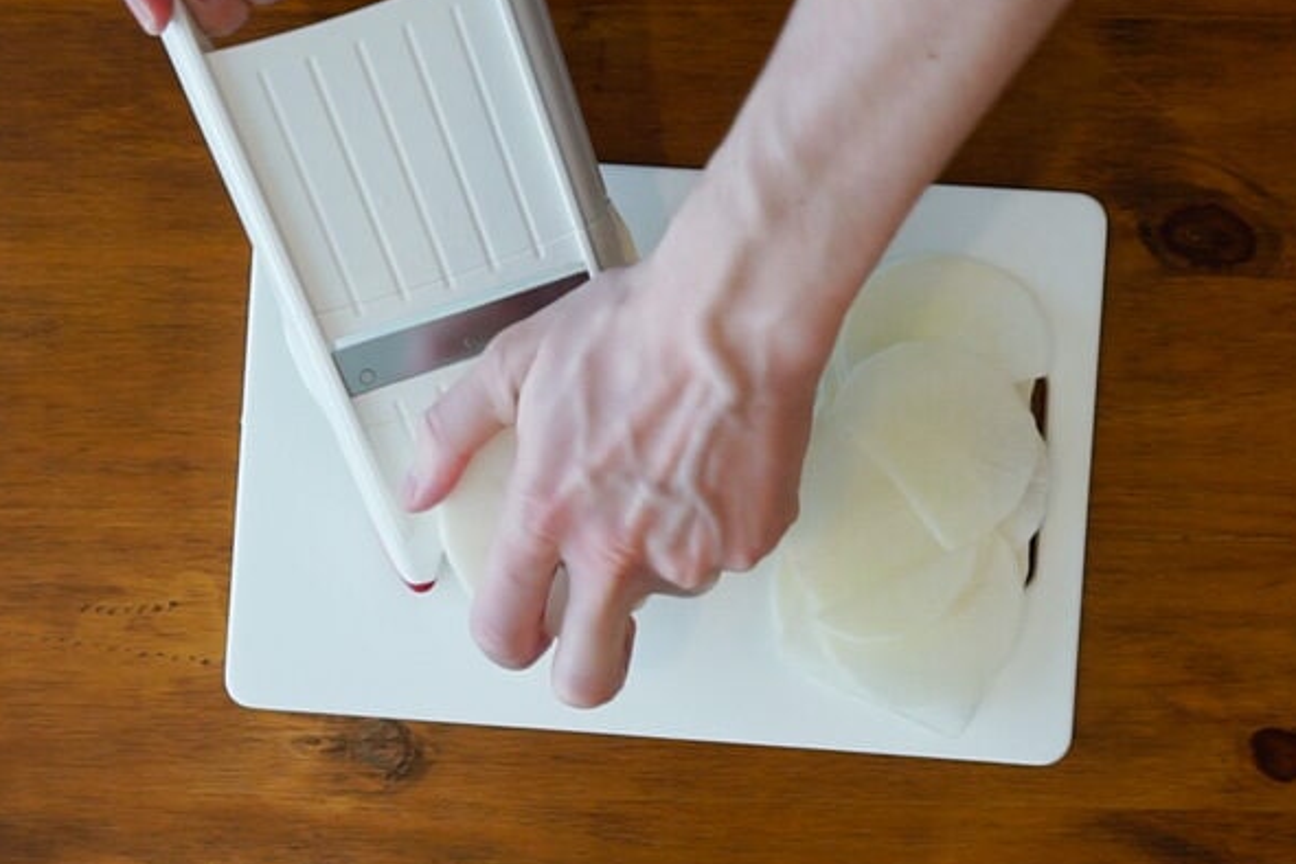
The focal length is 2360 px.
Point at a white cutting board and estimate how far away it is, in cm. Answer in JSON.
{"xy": [680, 645], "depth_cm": 81.4}
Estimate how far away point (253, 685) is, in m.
0.817
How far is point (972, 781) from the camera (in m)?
0.830
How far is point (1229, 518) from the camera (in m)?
0.831
